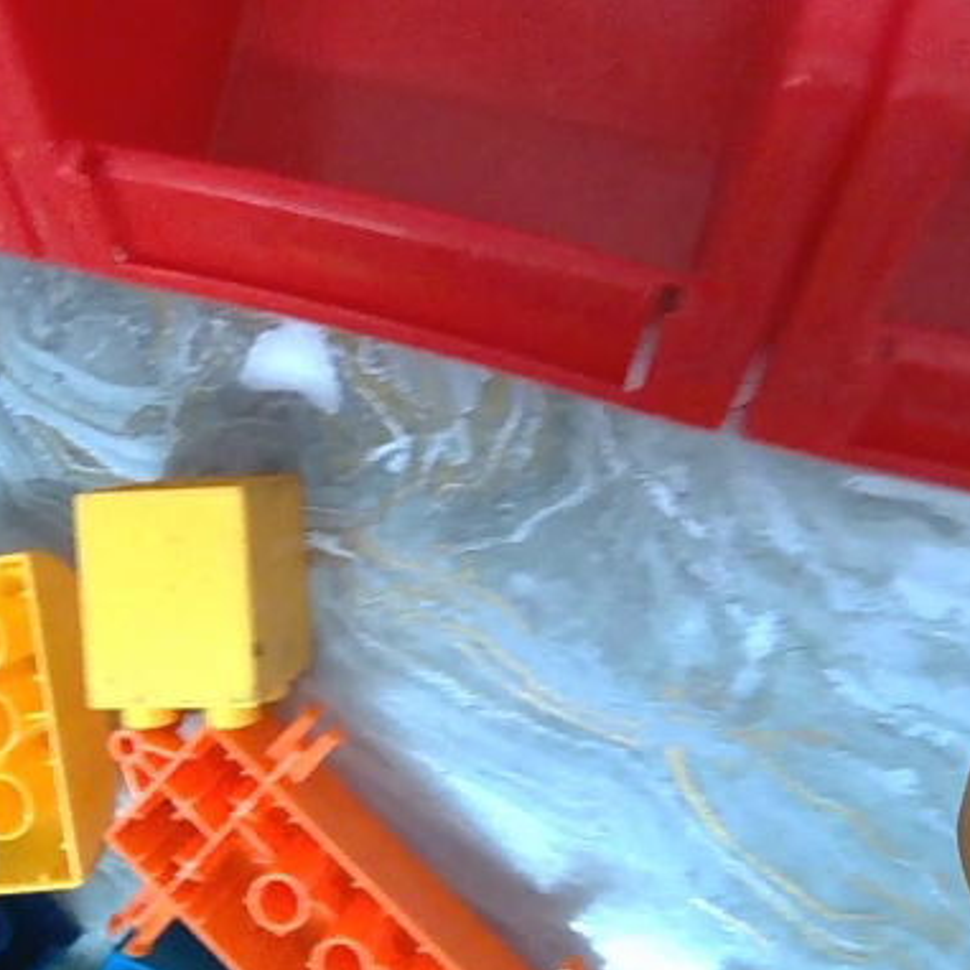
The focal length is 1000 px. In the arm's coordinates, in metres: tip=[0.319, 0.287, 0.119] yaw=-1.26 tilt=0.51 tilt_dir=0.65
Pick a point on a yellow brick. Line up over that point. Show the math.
Yellow brick: at (192, 589)
Where the gripper would land: (566, 628)
Error right in the picture: about -0.061 m
Error up in the picture: about 0.011 m
Picture right, in the arm's axes = (cos(yaw), sin(yaw)) = (cos(-1.26), sin(-1.26)) = (0.306, -0.952)
Picture up, in the arm's axes = (-sin(yaw), cos(yaw)) = (0.952, 0.306)
Move = error right * picture right + error up * picture up = -0.061 * (0.306, -0.952) + 0.011 * (0.952, 0.306) = (-0.008, 0.061) m
Goal = tip + move = (0.319, 0.287) + (-0.008, 0.061) = (0.311, 0.348) m
Distance to move = sqrt((-0.008)^2 + 0.061^2) = 0.062 m
Lined up before the move (within 0.02 m)? 0.062 >= 0.02, so no
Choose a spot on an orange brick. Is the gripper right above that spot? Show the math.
Orange brick: at (329, 877)
Where the gripper would land: (566, 628)
Error right in the picture: about -0.042 m
Error up in the picture: about -0.043 m
Picture right, in the arm's axes = (cos(yaw), sin(yaw)) = (cos(-1.26), sin(-1.26)) = (0.306, -0.952)
Picture up, in the arm's axes = (-sin(yaw), cos(yaw)) = (0.952, 0.306)
Move = error right * picture right + error up * picture up = -0.042 * (0.306, -0.952) + (-0.043) * (0.952, 0.306) = (-0.054, 0.027) m
Goal = tip + move = (0.319, 0.287) + (-0.054, 0.027) = (0.265, 0.314) m
Distance to move = sqrt((-0.054)^2 + 0.027^2) = 0.060 m
Lined up (within 0.02 m)? 0.060 >= 0.02, so no
